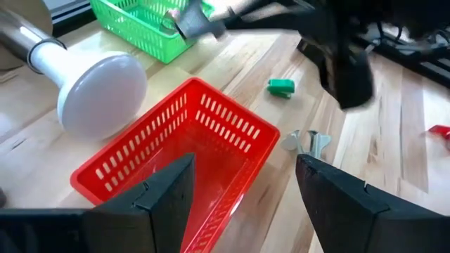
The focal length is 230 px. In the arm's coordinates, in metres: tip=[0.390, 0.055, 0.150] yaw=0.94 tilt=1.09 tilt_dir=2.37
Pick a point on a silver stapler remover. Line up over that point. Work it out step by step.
Silver stapler remover: pixel (314, 145)
Where the gripper would land: (208, 230)
Offset right in the picture: about 0.129 m
Offset up in the picture: about 0.114 m
Picture right, in the arm's axes = (cos(yaw), sin(yaw)) = (cos(0.94), sin(0.94)) = (0.590, 0.808)
Picture up, in the arm's axes = (-sin(yaw), cos(yaw)) = (-0.808, 0.590)
Move = offset right * picture right + offset up * picture up = 0.129 * (0.590, 0.808) + 0.114 * (-0.808, 0.590) = (-0.016, 0.171) m
Target = tip + move = (0.390, 0.055) + (-0.016, 0.171) = (0.374, 0.226) m
Distance to move = sqrt((-0.016)^2 + 0.171^2) = 0.172 m
Lined up already (within 0.02 m)? 0.172 >= 0.02, so no
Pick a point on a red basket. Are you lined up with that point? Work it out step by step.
Red basket: pixel (190, 140)
Where the gripper would land: (208, 230)
Offset right in the picture: about -0.022 m
Offset up in the picture: about 0.109 m
Picture right, in the arm's axes = (cos(yaw), sin(yaw)) = (cos(0.94), sin(0.94)) = (0.590, 0.808)
Picture up, in the arm's axes = (-sin(yaw), cos(yaw)) = (-0.808, 0.590)
Move = offset right * picture right + offset up * picture up = -0.022 * (0.590, 0.808) + 0.109 * (-0.808, 0.590) = (-0.101, 0.047) m
Target = tip + move = (0.390, 0.055) + (-0.101, 0.047) = (0.289, 0.102) m
Distance to move = sqrt((-0.101)^2 + 0.047^2) = 0.111 m
Lined up (within 0.02 m)? 0.111 >= 0.02, so no
